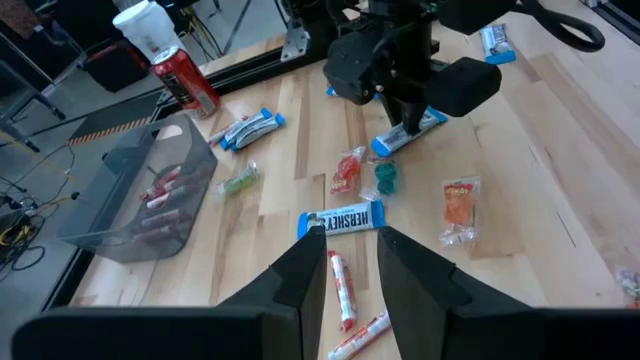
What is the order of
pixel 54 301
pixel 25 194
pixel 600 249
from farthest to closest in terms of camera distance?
pixel 25 194 → pixel 54 301 → pixel 600 249

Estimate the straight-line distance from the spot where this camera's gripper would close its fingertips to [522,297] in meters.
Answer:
0.202

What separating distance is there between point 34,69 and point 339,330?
5782mm

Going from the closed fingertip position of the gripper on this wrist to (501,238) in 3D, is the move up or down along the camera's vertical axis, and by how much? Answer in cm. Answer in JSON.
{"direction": "down", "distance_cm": 2.8}

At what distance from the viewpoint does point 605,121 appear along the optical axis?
0.305 metres

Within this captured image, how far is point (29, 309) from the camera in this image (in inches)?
71.43

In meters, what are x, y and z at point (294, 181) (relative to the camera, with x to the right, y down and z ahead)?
(-0.036, -0.002, 0.411)

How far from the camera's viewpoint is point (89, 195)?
437 millimetres

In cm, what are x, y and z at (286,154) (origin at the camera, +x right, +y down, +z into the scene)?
(-5.1, -4.0, 45.1)

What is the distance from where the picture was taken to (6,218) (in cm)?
253.7

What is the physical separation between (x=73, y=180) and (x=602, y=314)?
3373 millimetres

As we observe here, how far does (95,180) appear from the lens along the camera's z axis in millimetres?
450

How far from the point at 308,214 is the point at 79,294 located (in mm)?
335

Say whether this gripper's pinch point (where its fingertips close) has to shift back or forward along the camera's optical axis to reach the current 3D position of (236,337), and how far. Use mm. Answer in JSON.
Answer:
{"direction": "back", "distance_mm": 74}

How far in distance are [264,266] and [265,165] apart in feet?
0.514

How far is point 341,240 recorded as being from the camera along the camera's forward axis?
33.0 cm

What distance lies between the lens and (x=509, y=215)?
282 millimetres

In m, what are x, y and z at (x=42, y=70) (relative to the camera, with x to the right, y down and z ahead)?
(-3.855, -1.546, 4.408)

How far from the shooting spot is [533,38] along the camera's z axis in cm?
41.5

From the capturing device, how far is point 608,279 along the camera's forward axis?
22.8cm

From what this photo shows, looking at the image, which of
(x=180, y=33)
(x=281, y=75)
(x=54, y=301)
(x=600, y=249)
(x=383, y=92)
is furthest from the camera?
(x=180, y=33)

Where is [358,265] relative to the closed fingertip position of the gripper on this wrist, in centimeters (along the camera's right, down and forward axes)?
(2.3, 5.9, 19.7)

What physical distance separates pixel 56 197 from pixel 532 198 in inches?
128.96

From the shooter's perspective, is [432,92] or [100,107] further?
[100,107]

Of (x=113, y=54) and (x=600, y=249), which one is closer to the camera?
(x=600, y=249)

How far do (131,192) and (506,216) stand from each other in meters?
0.512

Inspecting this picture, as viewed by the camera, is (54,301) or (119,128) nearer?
(54,301)
